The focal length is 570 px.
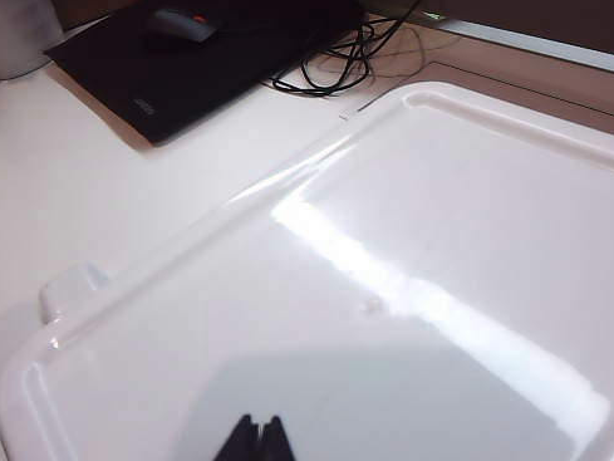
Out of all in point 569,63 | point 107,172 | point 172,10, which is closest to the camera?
point 569,63

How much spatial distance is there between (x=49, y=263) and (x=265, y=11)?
0.378 meters

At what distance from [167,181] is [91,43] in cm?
34.1

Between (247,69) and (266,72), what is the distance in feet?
0.065

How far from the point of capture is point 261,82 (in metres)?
0.586

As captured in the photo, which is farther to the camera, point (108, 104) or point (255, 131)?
point (108, 104)

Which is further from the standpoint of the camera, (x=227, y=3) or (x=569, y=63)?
(x=227, y=3)

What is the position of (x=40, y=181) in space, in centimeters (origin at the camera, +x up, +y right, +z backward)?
(4.8, -25.8, -56.0)

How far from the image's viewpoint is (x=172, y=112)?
55.1cm

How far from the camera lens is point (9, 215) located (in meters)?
0.529

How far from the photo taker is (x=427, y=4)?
543 mm

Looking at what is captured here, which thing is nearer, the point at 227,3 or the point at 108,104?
the point at 108,104

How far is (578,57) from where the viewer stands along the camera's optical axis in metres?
0.471

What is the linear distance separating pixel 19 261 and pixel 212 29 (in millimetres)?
323

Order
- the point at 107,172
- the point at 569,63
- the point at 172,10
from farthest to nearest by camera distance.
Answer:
the point at 172,10, the point at 107,172, the point at 569,63

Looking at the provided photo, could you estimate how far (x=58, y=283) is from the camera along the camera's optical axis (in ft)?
1.323

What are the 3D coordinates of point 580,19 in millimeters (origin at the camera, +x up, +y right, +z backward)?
(158, 205, -423)

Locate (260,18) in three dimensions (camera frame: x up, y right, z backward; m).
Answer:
(0.243, -0.053, -0.652)

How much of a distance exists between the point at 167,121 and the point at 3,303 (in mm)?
216

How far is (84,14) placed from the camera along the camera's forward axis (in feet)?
2.786

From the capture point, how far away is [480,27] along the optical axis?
547mm

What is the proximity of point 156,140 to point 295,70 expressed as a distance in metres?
0.160

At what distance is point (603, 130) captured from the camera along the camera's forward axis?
40.3cm
